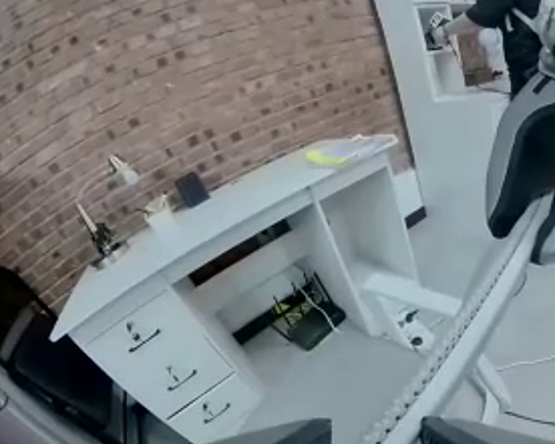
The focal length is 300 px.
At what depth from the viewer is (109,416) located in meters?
0.970

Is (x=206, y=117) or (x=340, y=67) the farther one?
(x=340, y=67)

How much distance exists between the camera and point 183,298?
37.45 inches

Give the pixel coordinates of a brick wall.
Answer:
(125,9)

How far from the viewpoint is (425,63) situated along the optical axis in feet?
4.401

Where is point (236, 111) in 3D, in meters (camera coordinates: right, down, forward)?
(-0.197, -0.497, 1.399)

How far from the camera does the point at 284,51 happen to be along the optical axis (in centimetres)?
140.8

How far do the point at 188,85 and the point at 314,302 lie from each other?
3.791ft

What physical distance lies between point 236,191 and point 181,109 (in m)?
0.463

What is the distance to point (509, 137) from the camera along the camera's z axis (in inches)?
6.17

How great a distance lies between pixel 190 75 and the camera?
1298 millimetres

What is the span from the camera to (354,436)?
0.853 m

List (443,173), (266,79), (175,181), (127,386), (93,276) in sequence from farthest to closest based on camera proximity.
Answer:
1. (443,173)
2. (266,79)
3. (175,181)
4. (93,276)
5. (127,386)

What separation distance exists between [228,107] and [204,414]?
1.245m

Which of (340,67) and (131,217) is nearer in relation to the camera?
(131,217)

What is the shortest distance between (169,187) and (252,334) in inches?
32.24

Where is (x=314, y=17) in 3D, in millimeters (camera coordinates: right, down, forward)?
(130, -1032, 1412)

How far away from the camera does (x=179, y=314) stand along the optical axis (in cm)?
90.8
